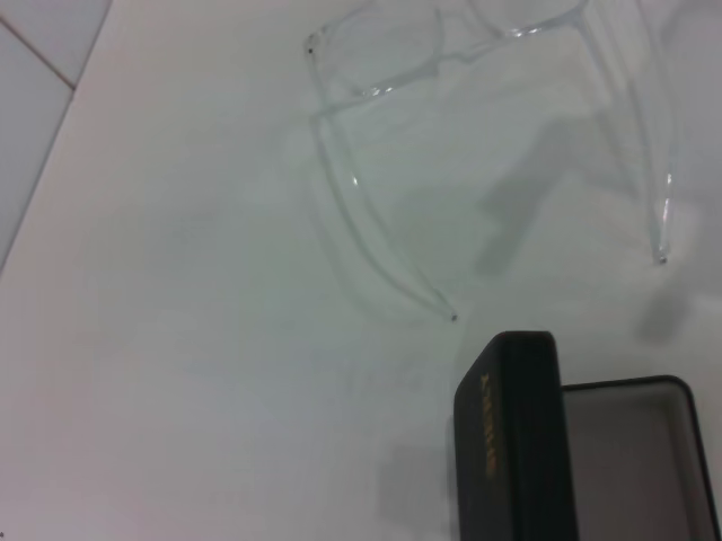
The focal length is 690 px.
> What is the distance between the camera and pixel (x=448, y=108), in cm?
34.2 cm
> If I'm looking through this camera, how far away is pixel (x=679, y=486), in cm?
23.4 cm
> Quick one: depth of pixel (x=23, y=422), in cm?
35.1 cm
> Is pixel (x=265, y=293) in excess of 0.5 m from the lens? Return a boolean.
false
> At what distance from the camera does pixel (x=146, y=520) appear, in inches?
11.9 in
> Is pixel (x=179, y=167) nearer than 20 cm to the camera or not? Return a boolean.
false
